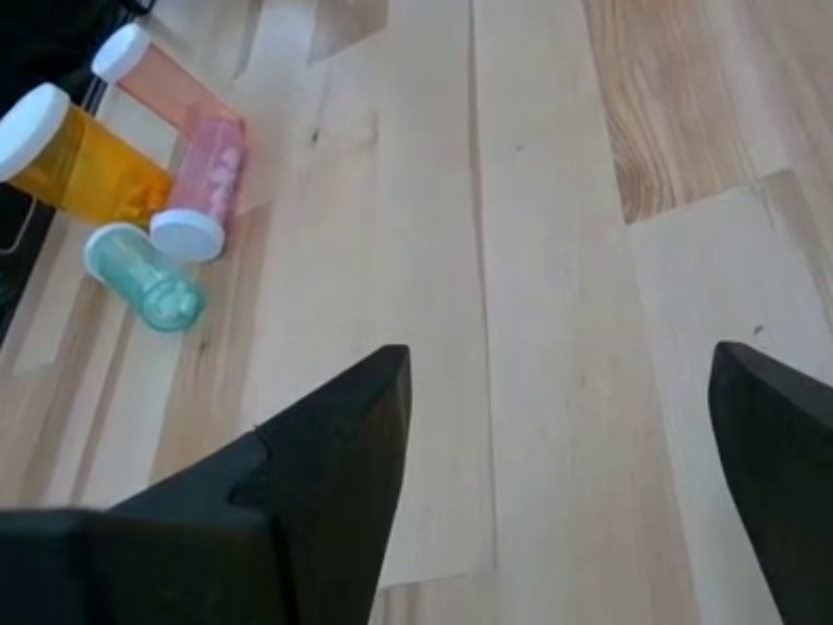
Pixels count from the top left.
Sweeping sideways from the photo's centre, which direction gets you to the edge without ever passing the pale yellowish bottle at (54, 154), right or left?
Right.
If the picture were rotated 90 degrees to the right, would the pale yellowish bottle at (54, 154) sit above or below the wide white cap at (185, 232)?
Above.
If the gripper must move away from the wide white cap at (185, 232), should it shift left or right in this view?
Right.
